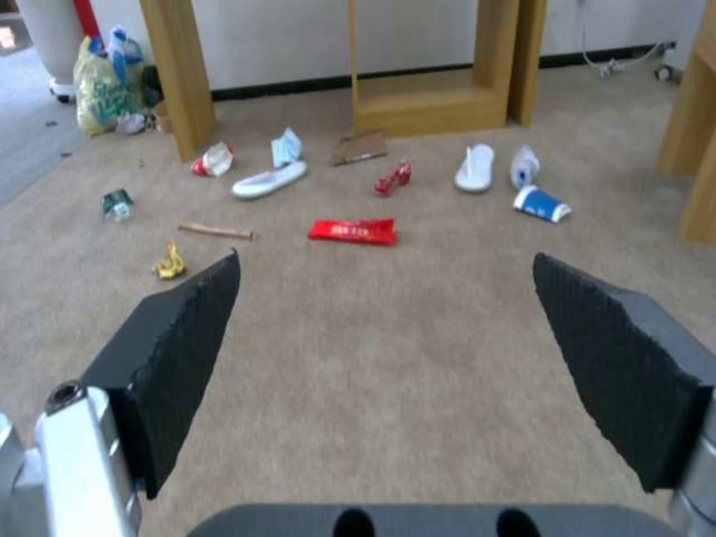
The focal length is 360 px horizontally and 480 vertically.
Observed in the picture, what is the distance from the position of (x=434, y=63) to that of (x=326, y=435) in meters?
1.704

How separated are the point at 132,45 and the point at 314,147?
1.004 m

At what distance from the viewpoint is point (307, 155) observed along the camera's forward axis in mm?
1337

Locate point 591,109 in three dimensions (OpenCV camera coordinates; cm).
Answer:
(94.7, -48.5, 145.0)

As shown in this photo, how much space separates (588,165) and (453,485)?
976 mm

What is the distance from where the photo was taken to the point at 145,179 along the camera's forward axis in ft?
4.301

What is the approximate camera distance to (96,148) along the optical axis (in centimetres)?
157.1

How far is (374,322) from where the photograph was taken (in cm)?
73.9

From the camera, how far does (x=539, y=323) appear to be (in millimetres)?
705

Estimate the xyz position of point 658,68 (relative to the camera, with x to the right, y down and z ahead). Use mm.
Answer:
(1398, -699, 1659)

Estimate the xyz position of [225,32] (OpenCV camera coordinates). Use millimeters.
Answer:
(-664, -883, 1788)

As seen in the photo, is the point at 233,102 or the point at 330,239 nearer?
the point at 330,239

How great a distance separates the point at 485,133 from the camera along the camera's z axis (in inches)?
53.24

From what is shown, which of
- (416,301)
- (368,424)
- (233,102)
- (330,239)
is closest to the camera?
(368,424)

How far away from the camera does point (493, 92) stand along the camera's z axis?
1.371 metres

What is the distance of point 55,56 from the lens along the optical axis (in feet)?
6.421

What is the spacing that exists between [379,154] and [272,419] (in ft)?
2.803

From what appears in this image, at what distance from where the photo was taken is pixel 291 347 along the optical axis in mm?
709

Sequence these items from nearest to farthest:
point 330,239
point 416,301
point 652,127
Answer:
point 416,301 < point 330,239 < point 652,127

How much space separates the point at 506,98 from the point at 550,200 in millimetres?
515

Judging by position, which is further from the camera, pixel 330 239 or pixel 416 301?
pixel 330 239

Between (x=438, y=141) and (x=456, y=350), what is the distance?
0.824 metres

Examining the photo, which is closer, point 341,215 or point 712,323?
point 712,323
